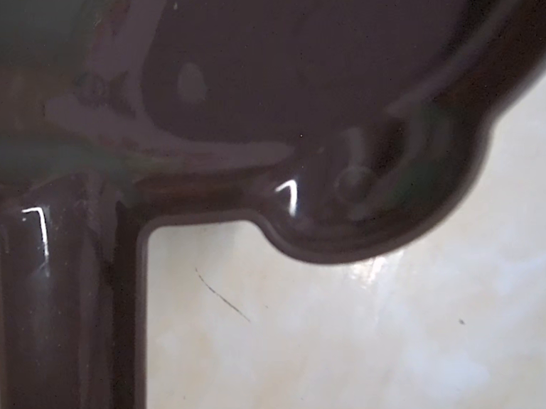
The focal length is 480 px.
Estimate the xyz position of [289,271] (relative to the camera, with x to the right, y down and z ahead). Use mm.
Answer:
(3, 15, 120)

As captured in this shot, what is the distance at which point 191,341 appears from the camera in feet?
0.381

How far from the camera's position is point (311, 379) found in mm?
124

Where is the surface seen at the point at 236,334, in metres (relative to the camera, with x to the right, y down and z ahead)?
(-0.009, 0.030, 0.119)

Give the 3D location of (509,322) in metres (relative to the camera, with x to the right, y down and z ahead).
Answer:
(0.053, 0.027, 0.134)

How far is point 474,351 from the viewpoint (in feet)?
0.434

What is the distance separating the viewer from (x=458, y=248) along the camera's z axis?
0.129 metres

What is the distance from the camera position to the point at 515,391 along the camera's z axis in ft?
0.445

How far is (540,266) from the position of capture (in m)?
0.134

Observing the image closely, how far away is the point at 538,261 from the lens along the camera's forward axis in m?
0.134

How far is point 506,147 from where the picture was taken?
0.129 m

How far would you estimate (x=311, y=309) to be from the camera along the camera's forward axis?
0.122m
